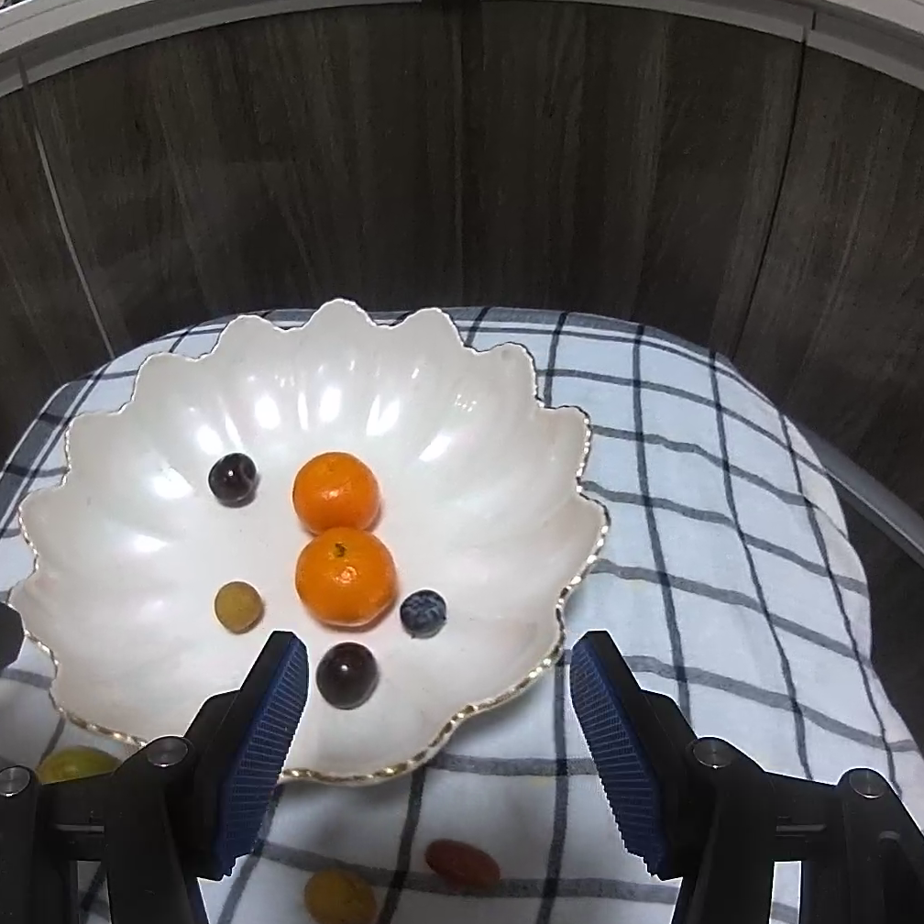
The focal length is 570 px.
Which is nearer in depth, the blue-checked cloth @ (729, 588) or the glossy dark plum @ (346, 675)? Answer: glossy dark plum
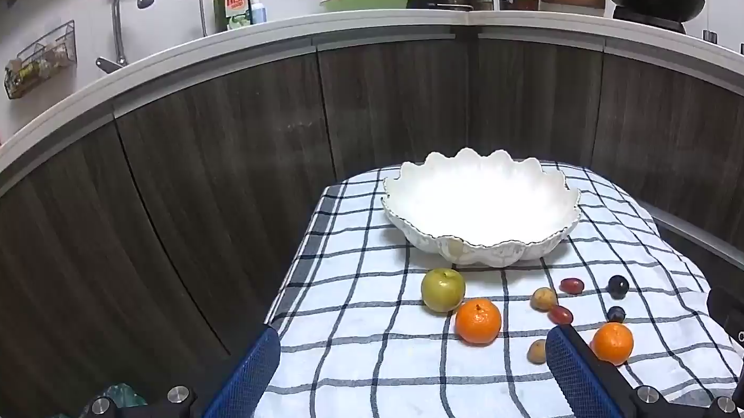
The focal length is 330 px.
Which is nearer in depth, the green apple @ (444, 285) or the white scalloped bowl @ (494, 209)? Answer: green apple
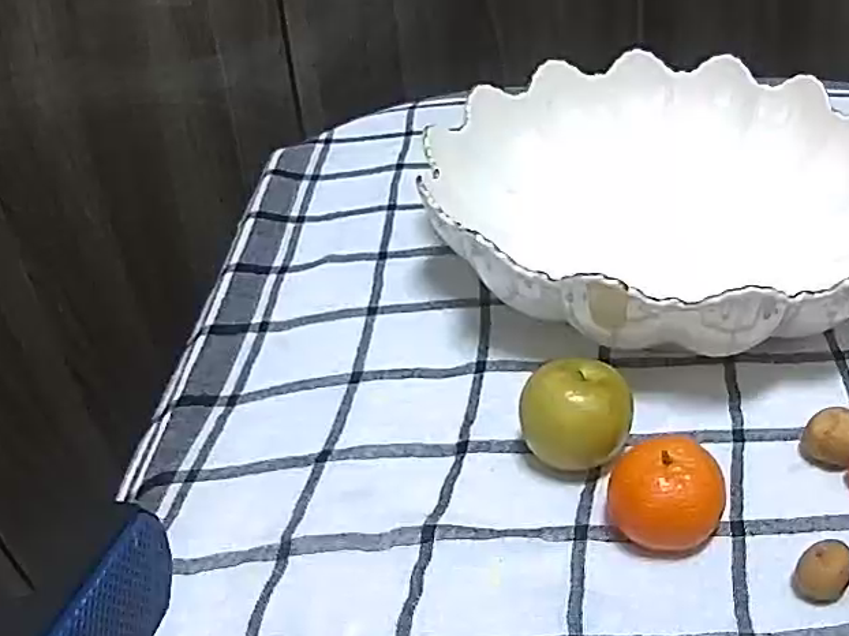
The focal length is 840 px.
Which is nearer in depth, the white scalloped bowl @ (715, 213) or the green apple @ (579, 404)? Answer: green apple
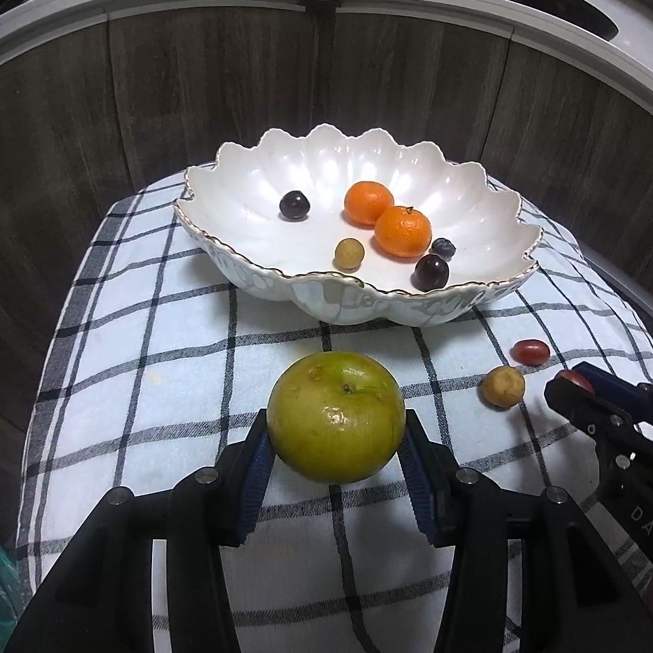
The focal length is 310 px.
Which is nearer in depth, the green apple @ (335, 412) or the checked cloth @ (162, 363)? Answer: green apple
